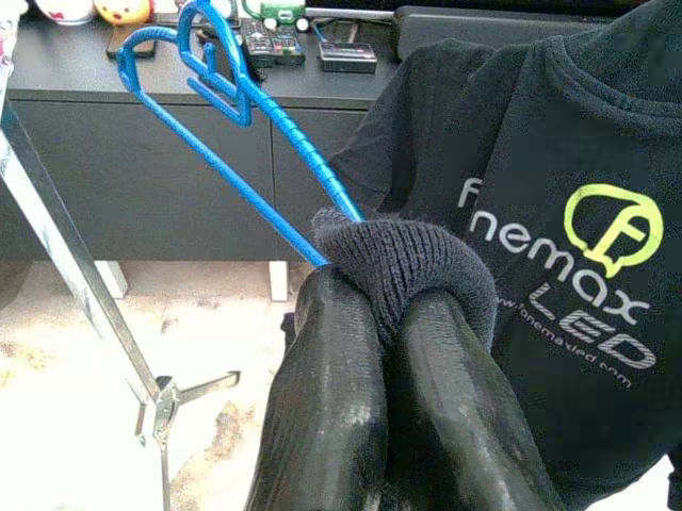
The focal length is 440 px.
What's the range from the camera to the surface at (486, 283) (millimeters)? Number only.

84

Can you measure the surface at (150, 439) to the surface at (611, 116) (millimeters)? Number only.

563

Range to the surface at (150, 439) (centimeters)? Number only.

51.8

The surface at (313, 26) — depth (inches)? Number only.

32.8

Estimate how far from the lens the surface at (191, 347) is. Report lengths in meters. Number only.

0.956

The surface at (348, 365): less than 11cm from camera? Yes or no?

Yes.

